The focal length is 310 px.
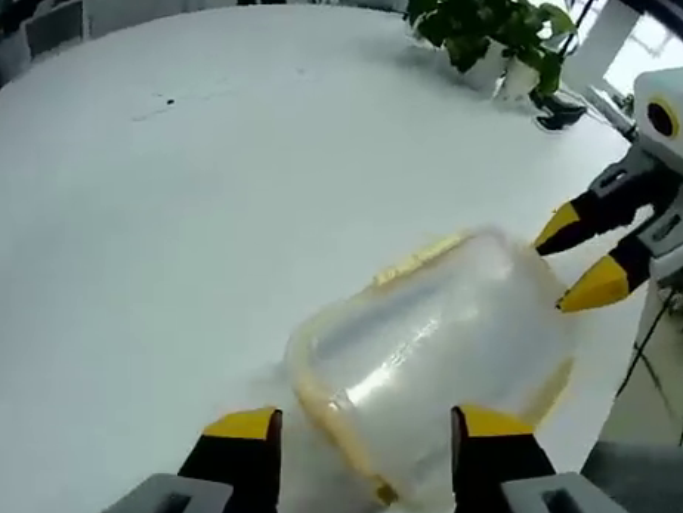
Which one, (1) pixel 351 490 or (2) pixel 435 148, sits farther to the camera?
(2) pixel 435 148

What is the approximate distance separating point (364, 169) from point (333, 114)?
109 mm

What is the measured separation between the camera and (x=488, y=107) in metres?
0.518

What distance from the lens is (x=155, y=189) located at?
251mm

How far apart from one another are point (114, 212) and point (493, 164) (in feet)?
1.480

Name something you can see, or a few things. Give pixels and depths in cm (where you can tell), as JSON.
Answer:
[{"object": "white table", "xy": [141, 201], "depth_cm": 24.1}, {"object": "grey chair", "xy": [671, 488]}, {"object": "potted plant", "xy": [487, 17], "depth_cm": 39.2}, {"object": "clear plastic container", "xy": [427, 340]}]

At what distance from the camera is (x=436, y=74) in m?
0.553

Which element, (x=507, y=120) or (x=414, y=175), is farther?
(x=507, y=120)

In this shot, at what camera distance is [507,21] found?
0.399 meters

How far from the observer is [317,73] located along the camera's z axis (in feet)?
1.436

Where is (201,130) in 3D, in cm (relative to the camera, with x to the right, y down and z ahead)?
(-16.0, -13.9, 30.7)

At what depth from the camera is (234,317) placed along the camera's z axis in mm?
204

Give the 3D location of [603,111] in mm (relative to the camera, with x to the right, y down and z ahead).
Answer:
(2505, -1471, 2003)

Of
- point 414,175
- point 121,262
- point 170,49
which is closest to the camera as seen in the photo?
point 121,262

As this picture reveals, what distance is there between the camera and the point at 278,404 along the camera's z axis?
17.7 centimetres

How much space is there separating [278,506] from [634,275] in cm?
24.8

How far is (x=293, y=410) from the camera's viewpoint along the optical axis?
17.6cm
